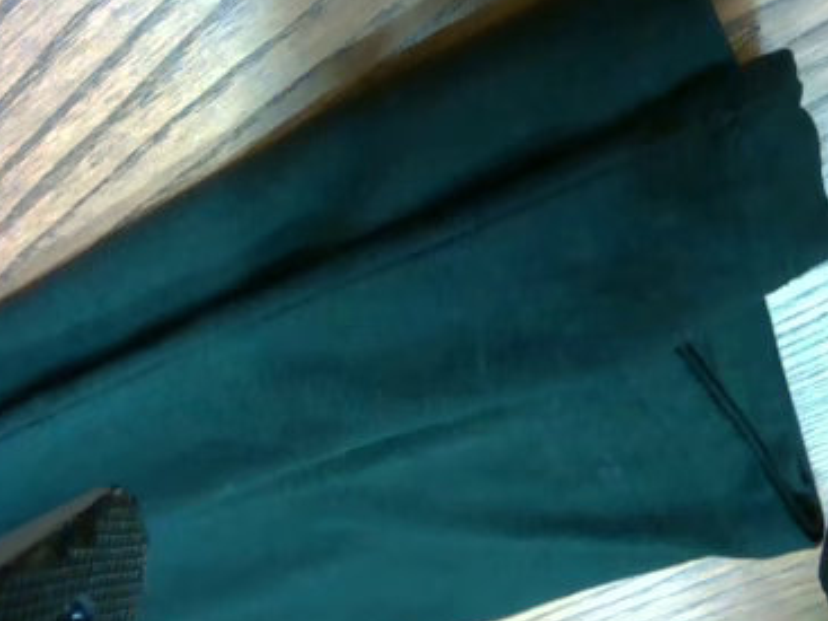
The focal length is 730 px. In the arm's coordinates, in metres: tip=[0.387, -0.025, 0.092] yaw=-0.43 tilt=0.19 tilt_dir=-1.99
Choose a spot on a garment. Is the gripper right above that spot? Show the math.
Garment: pixel (407, 362)
Spot straight below the gripper: (484, 182)
Error right in the picture ≈ -0.021 m
Error up in the picture ≈ -0.055 m
Picture right, in the arm's axes = (cos(yaw), sin(yaw)) = (cos(-0.43), sin(-0.43)) = (0.909, -0.417)
Picture up, in the arm's axes = (-sin(yaw), cos(yaw)) = (0.417, 0.909)
Move = error right × picture right + error up × picture up = -0.021 × (0.909, -0.417) + (-0.055) × (0.417, 0.909) = (-0.042, -0.041) m
Target = tip + move = (0.387, -0.025) + (-0.042, -0.041) = (0.345, -0.066) m
Distance to move = √((-0.042)² + (-0.041)²) = 0.059 m
Lined up (within 0.02 m)? 0.059 ≥ 0.02, so no
